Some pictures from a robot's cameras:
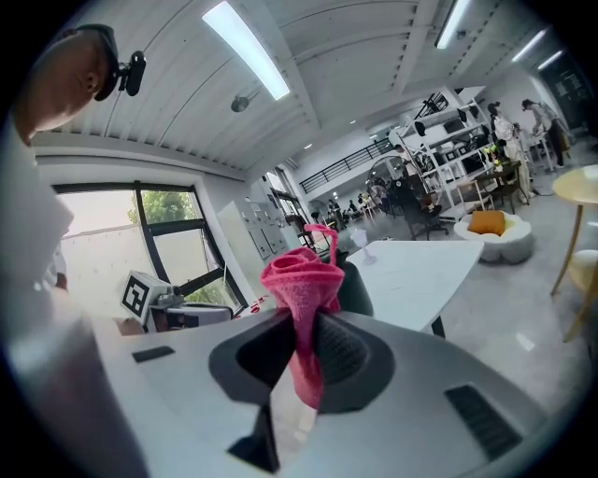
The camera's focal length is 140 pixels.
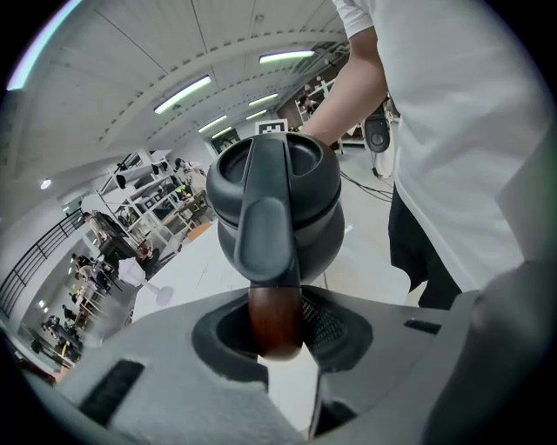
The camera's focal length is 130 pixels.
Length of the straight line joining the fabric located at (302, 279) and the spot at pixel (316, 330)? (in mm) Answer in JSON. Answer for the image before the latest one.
{"answer_mm": 38}
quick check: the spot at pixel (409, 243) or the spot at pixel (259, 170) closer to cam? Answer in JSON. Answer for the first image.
{"answer": "spot at pixel (409, 243)"}
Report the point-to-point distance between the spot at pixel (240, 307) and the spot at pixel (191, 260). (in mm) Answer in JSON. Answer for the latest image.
{"answer_mm": 498}
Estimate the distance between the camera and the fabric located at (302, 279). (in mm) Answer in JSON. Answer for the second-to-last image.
{"answer_mm": 94}
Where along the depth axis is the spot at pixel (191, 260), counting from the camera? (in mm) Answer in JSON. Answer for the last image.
{"answer_mm": 441}
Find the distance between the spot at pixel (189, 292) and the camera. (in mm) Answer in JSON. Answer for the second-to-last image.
{"answer_mm": 1406}
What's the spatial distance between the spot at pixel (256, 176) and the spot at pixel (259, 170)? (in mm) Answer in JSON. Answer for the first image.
{"answer_mm": 171}
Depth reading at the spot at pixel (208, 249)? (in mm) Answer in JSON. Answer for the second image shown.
{"answer_mm": 453}
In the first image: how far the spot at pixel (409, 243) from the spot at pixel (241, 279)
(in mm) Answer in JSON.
{"answer_mm": 2103}
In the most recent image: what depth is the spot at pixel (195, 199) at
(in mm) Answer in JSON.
{"answer_mm": 2314}
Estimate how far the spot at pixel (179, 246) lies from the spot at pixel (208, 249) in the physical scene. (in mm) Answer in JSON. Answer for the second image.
{"answer_mm": 2347}
